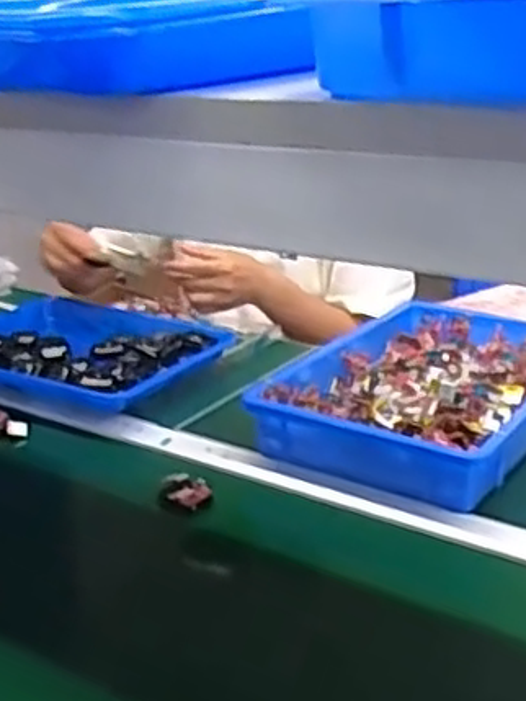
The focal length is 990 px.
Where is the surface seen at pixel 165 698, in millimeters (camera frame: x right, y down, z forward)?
(-115, 404, 1173)

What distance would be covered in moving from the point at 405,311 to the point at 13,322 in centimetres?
49.0

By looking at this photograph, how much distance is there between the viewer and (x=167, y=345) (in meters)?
1.149

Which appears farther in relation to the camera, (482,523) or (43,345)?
(43,345)

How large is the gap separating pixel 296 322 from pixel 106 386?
1.021 feet

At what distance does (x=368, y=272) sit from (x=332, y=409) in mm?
423

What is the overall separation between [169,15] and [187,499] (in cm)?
59.8

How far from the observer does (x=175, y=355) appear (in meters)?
1.126

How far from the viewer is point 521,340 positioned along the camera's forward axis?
3.674 feet

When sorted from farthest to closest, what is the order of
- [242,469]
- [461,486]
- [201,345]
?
[201,345] → [242,469] → [461,486]

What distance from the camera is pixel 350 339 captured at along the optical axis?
3.662 feet

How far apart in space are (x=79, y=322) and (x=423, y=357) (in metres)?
0.466

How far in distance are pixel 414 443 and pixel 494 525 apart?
0.092 metres

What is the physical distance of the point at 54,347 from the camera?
1.159 meters

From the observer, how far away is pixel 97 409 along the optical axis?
3.382ft

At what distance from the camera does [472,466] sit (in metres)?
0.837

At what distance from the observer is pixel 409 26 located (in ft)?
0.983

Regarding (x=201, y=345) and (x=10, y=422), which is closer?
(x=10, y=422)

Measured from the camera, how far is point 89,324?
4.249 ft

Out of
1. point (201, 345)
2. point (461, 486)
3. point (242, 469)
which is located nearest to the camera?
point (461, 486)

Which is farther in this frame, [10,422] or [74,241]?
[74,241]

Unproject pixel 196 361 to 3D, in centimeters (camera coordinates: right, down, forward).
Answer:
(-7.6, 1.2, 112.4)

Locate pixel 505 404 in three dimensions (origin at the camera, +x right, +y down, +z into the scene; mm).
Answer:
(222, 49, 950)
